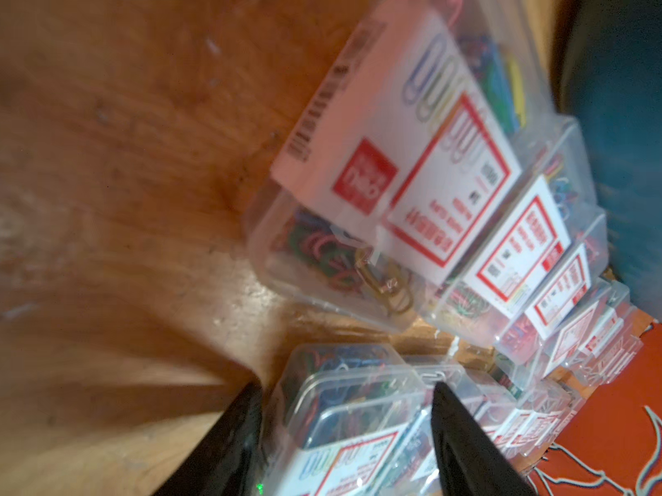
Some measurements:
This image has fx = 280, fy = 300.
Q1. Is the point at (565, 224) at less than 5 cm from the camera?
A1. no

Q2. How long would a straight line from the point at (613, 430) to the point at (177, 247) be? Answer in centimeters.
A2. 86.4 cm

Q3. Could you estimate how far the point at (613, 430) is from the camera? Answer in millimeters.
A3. 552 mm

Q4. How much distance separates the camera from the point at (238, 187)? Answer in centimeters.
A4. 6.5 cm

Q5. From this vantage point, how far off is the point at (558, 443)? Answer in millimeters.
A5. 612 mm

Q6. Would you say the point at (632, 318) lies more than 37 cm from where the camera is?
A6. no

